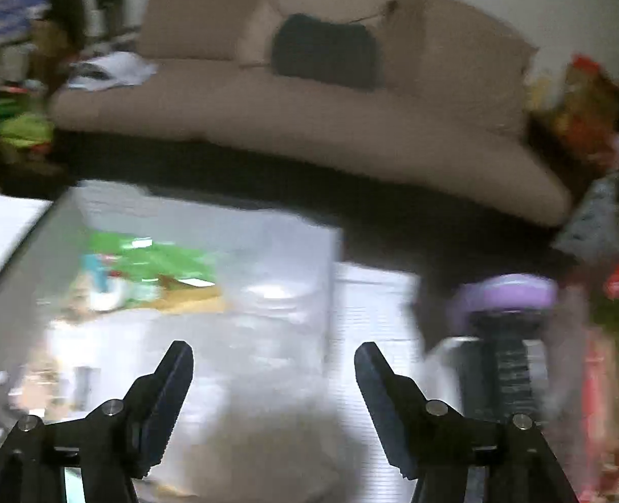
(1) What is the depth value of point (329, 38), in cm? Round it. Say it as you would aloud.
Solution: Ninety-one centimetres.
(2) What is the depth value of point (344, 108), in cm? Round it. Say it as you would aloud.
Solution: Eighty-three centimetres.
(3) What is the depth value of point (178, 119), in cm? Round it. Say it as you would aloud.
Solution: Seventy-five centimetres.
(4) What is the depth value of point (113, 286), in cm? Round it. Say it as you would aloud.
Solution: Thirty-one centimetres.
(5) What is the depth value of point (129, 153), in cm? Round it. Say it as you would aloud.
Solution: Eighty-two centimetres.
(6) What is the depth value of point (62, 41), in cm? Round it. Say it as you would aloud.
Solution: Ninety-nine centimetres.
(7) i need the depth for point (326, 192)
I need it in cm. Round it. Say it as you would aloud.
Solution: Eighty-seven centimetres.
